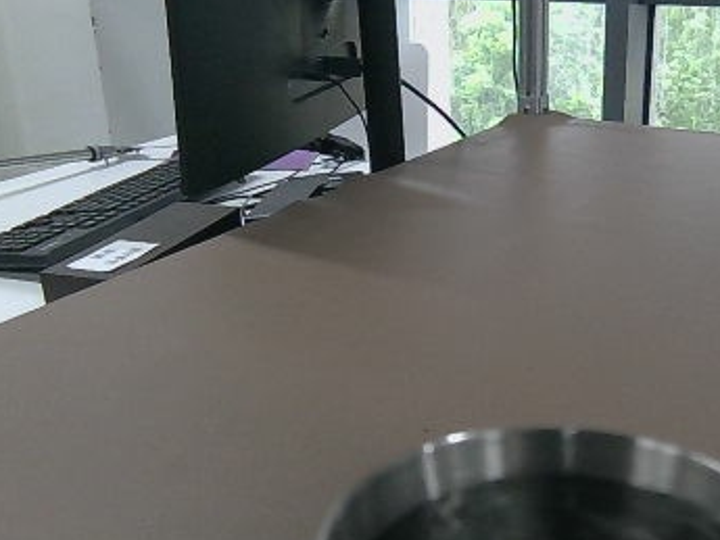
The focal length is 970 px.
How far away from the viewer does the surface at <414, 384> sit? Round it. Around 59 cm
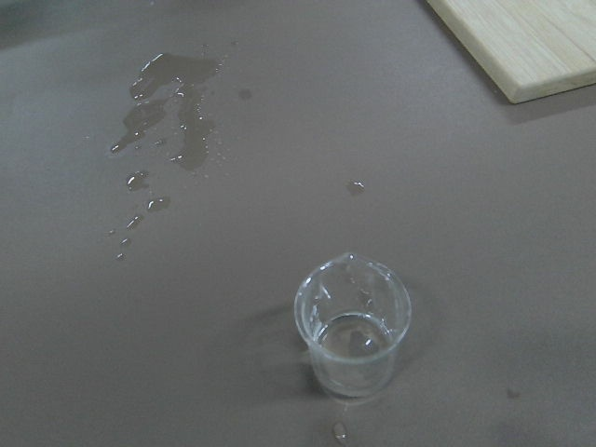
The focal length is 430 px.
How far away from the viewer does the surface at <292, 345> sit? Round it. Around 24 cm
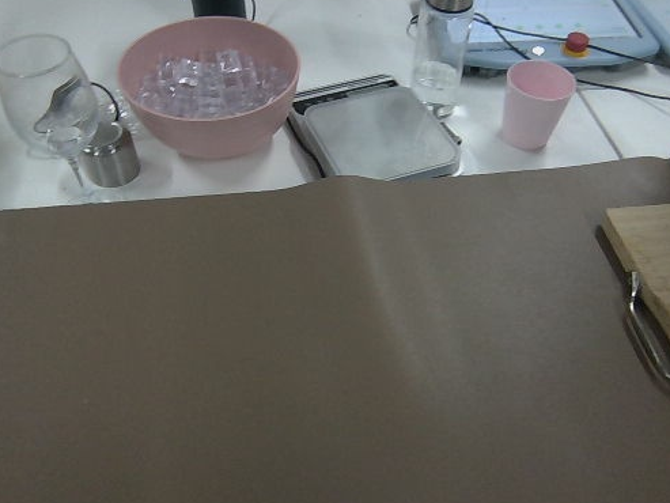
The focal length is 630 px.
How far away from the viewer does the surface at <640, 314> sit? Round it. Around 47 cm
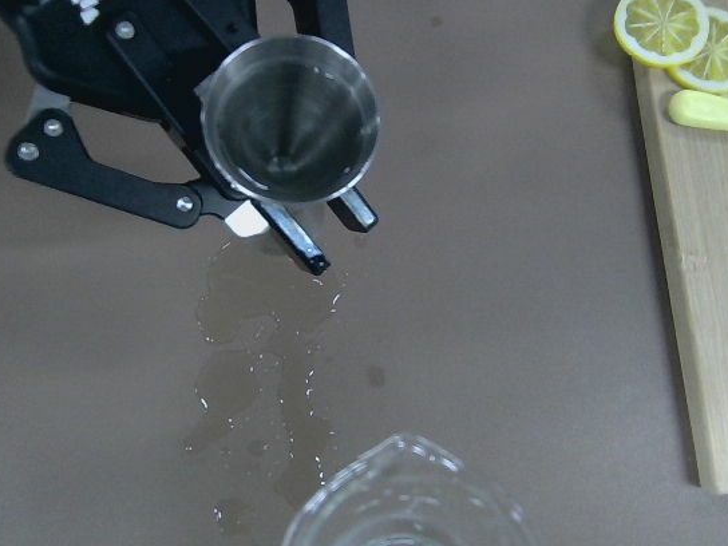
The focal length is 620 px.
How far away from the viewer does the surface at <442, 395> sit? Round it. Around 39 cm
